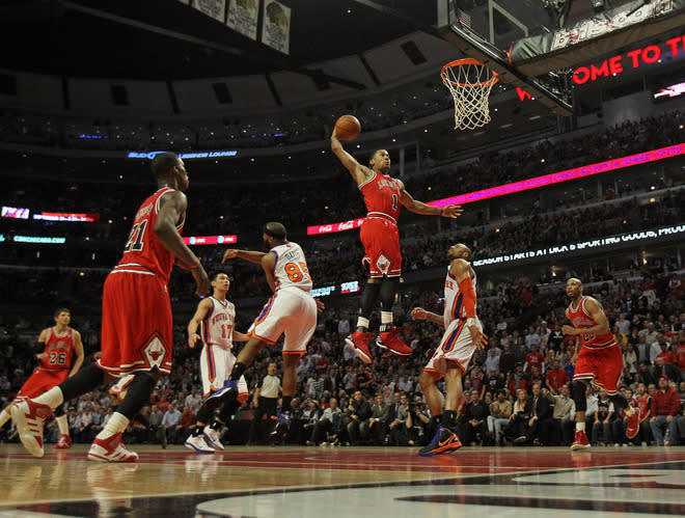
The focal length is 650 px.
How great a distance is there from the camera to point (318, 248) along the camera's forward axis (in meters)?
36.0

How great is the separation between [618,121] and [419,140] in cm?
952

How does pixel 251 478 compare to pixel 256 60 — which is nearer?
pixel 251 478

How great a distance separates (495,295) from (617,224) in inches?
206

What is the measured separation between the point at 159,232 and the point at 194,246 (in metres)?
32.9

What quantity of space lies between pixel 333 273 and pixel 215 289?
23.2 meters

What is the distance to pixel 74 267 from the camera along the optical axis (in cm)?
3516

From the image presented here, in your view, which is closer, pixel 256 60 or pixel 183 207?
pixel 183 207

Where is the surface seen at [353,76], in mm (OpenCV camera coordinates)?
(516, -8642, 30594)

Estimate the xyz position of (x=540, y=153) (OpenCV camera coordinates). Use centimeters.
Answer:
(878, -470, 2872)

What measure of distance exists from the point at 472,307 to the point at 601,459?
1.74m

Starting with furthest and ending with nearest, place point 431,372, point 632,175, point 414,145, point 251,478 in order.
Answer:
point 414,145, point 632,175, point 431,372, point 251,478

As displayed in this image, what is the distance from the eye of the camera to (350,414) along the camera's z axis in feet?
43.4

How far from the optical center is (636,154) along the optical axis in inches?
987

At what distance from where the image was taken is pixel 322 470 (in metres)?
3.45

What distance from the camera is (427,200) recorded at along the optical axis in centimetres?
3028

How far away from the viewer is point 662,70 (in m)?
27.4

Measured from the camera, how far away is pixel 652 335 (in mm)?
12977

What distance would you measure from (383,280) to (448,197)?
23884mm

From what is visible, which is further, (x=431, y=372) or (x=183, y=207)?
(x=431, y=372)

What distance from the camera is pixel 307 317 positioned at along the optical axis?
5801 mm

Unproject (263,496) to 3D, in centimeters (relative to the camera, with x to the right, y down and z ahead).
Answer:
(-25, 75, 205)

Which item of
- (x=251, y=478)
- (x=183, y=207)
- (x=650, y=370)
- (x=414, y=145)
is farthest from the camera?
(x=414, y=145)
